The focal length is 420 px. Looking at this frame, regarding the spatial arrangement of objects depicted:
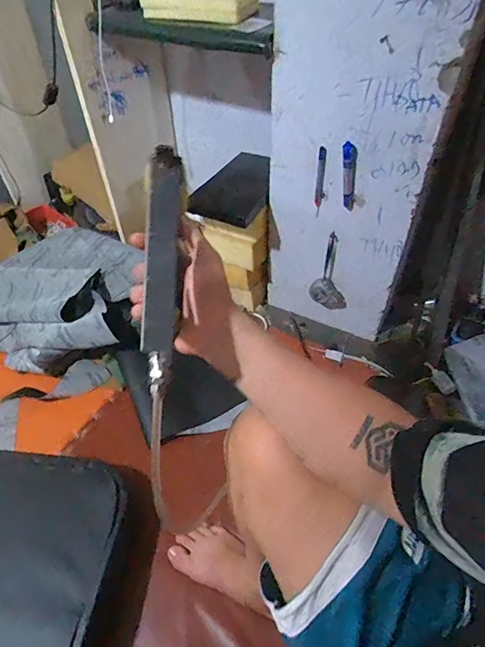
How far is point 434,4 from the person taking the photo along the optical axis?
0.59 meters

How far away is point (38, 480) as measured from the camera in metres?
0.79

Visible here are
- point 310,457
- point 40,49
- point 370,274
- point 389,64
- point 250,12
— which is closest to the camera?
point 310,457

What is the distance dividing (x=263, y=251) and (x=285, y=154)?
253 mm

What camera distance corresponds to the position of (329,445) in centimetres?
41.3

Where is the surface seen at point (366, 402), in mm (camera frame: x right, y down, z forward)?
(120, 77, 412)

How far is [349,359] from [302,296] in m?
0.20

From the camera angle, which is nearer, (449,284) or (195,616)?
(195,616)

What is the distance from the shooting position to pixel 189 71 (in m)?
1.06

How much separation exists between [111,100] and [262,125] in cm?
36.0

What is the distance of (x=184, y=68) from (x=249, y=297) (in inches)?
23.62

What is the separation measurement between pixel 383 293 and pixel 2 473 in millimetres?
882

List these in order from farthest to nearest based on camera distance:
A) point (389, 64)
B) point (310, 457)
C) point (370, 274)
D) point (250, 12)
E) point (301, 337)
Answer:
point (301, 337), point (370, 274), point (250, 12), point (389, 64), point (310, 457)

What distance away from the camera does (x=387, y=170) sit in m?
0.80

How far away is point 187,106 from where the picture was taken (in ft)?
3.78

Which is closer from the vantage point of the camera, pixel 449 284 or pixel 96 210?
pixel 449 284

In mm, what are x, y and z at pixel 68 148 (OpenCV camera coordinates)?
(-595, -597, 1446)

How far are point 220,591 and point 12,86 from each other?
140.6cm

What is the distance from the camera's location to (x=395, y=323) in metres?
1.08

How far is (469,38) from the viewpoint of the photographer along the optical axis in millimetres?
616

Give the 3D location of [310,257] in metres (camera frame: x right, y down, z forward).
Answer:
(0.164, -0.159, 1.022)

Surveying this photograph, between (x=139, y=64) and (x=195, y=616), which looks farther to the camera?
(x=139, y=64)

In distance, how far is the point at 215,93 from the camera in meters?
1.07
